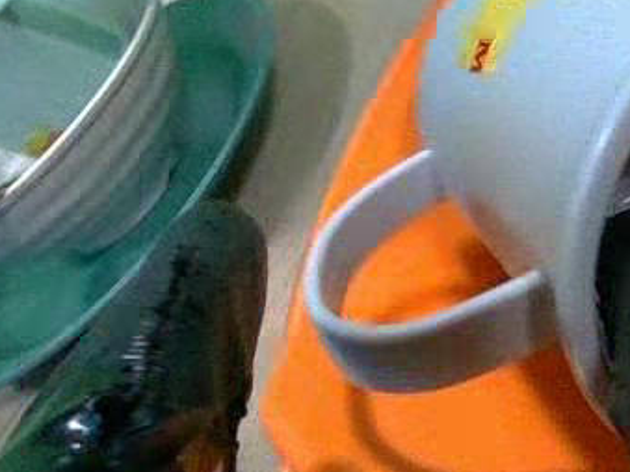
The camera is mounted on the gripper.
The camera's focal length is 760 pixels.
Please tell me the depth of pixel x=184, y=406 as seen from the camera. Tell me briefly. 68 millimetres or so.
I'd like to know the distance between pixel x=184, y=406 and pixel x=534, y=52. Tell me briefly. Somewhere around 69 millimetres.
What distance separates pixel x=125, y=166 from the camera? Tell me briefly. Estimated at 293 millimetres.
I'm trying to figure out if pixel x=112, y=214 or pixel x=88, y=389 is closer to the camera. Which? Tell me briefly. Closer: pixel x=88, y=389
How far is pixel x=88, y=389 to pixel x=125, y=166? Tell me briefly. Just about 236 millimetres.
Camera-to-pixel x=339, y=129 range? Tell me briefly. Depth: 291 millimetres.
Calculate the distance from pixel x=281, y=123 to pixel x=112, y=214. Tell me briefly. Somewhere around 78 millimetres.
